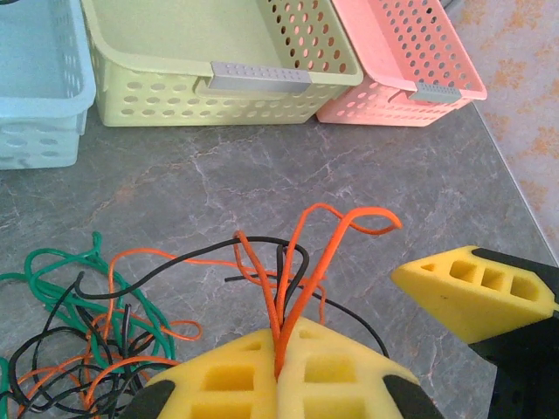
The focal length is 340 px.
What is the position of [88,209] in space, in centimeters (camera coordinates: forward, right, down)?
(23.0, -12.6, 0.0)

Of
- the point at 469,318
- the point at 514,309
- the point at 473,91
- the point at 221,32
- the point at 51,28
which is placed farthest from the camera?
the point at 473,91

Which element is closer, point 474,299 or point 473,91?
point 474,299

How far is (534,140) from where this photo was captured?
23.17 inches

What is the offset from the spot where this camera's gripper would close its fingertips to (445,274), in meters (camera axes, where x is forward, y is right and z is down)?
(0.065, 0.078, -0.005)

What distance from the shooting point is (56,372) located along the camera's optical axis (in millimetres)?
191

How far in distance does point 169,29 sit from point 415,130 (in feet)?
1.053

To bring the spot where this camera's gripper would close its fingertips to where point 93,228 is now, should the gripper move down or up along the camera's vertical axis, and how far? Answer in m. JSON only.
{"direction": "up", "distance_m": 0.023}

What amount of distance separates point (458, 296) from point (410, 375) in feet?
0.368

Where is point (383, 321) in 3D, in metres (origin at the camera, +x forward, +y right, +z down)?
(0.313, 0.099, 0.102)

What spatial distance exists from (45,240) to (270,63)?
26.7cm

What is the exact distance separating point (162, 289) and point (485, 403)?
0.330 meters

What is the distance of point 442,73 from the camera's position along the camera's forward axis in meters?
0.437

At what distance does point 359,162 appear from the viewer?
37.7 cm

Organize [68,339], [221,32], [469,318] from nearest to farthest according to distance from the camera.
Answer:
[469,318] < [68,339] < [221,32]

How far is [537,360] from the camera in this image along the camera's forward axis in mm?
161

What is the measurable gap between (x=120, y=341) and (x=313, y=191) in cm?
20.4

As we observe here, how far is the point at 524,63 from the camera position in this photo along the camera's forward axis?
58.6cm

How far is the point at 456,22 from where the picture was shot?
66.9cm

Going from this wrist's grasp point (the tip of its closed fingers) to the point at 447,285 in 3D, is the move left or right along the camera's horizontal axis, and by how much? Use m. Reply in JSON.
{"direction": "right", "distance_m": 0.078}

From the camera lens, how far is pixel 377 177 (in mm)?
382

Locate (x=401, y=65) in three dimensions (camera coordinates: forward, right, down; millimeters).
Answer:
(480, 177, -204)

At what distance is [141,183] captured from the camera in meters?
0.254

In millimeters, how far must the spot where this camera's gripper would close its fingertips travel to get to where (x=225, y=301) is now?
165

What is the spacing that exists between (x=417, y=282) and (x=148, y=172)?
20.0 cm

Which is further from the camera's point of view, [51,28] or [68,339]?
[51,28]

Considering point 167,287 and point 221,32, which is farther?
point 221,32
